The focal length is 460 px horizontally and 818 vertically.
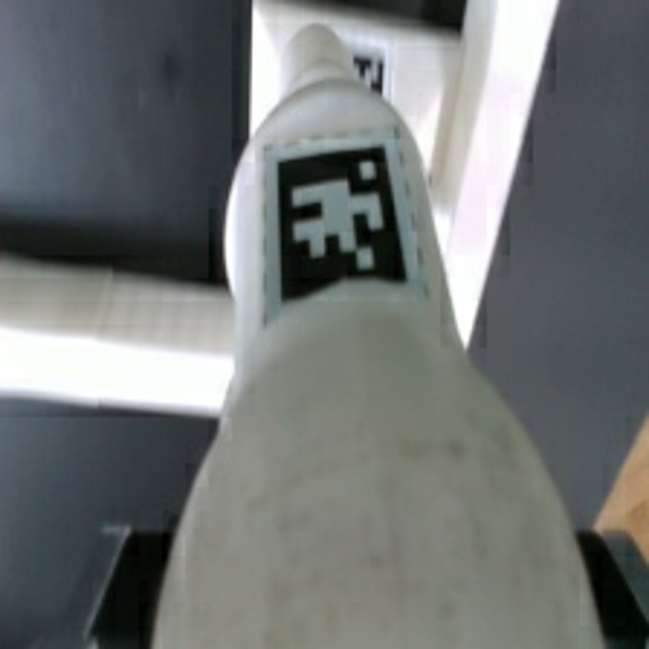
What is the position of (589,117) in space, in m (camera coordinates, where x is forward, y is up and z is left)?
(0.215, 0.053, -0.122)

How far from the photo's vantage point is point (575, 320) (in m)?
0.26

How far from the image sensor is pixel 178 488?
285mm

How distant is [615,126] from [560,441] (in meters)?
0.12

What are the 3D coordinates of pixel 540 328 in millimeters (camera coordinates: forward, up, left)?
(259, -3, -119)

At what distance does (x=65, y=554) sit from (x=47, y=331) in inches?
5.41

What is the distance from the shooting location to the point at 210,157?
0.686ft

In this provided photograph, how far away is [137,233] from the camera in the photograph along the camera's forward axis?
0.22m

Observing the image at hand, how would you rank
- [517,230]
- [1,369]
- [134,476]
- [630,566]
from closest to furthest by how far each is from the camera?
[630,566], [1,369], [517,230], [134,476]

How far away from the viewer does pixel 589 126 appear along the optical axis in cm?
21.6

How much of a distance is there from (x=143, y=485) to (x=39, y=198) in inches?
4.54

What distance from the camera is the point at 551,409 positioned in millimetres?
284

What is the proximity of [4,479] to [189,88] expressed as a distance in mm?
188

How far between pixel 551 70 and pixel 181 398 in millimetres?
190

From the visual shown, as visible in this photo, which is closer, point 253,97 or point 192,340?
point 253,97

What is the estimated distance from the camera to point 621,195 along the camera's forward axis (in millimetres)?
231

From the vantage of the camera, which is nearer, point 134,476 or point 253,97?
point 253,97

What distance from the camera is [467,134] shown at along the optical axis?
180 mm

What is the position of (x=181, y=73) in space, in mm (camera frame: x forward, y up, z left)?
(195, 59, 63)

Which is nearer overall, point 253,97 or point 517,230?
point 253,97

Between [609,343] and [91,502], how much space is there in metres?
0.32

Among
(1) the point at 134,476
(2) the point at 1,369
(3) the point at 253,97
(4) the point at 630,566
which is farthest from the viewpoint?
(1) the point at 134,476

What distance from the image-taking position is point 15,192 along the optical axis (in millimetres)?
209
